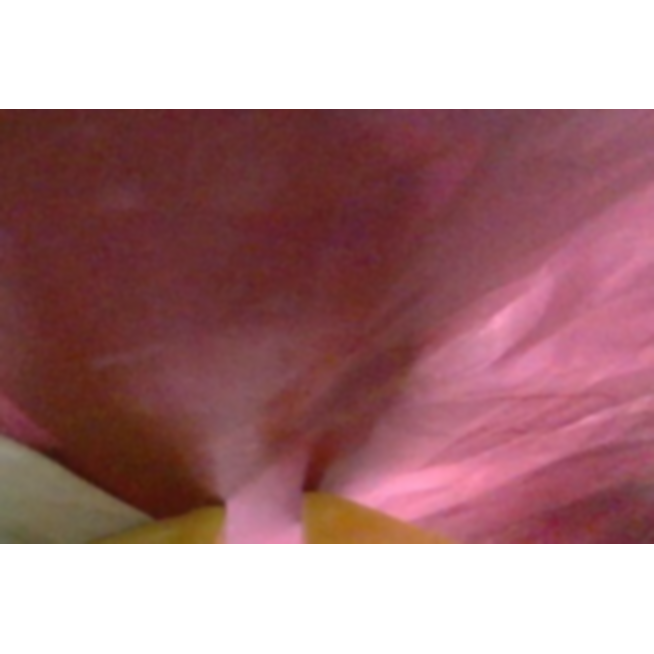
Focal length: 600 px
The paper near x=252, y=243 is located 5.4cm from the end effector's fingertips.
